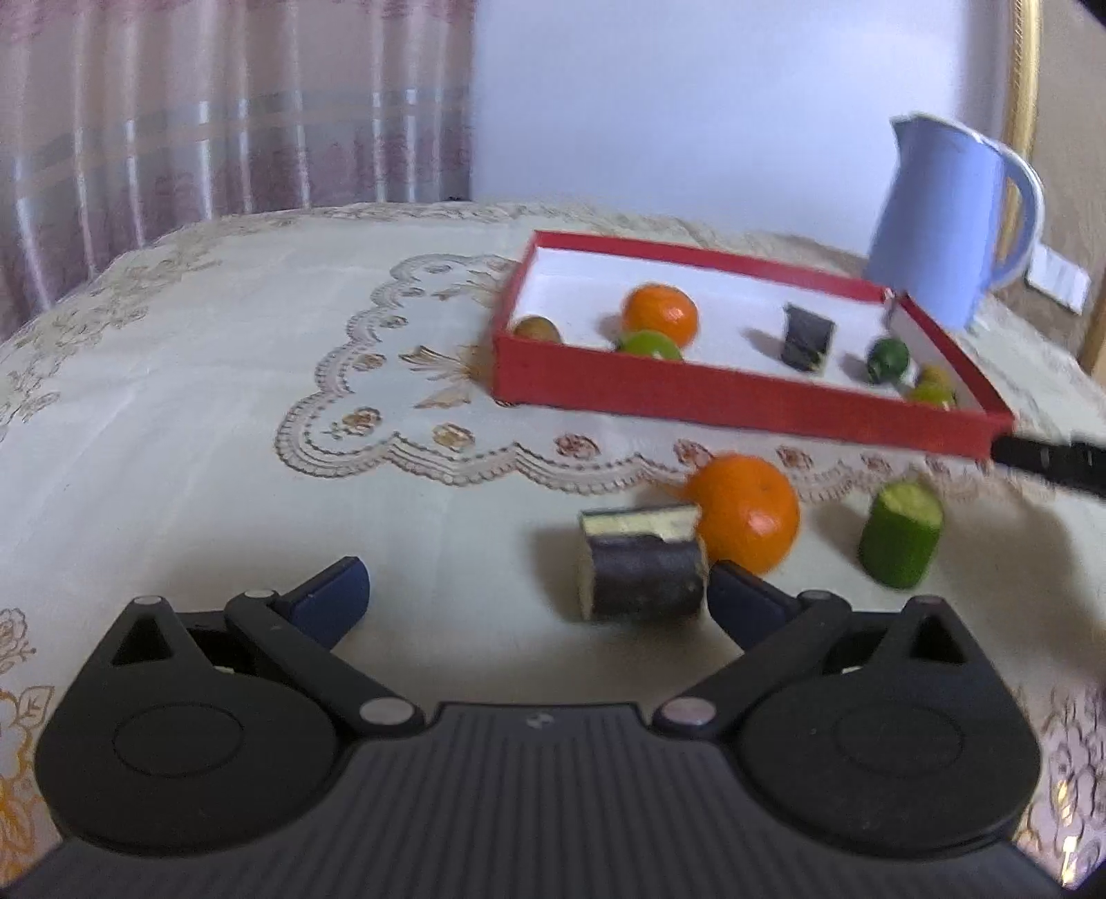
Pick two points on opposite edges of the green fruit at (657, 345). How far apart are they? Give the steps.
Physical size ≈ 2.8 cm
Edge pixels: (620, 338), (679, 349)
Size in the image = √((679 - 620)² + (349 - 338)²) = 60 px
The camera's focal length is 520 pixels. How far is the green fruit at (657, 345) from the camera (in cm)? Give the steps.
Distance from the camera = focal length · physical size / size in the image = 520 · 2.8 / 60 = 24.3 cm
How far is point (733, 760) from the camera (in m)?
0.05
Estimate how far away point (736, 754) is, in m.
0.05
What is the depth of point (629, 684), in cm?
13.0
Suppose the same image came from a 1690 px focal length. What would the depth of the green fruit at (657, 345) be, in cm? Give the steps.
Distance from the camera = focal length · physical size / size in the image = 1690 · 2.8 / 60 = 78.9 cm
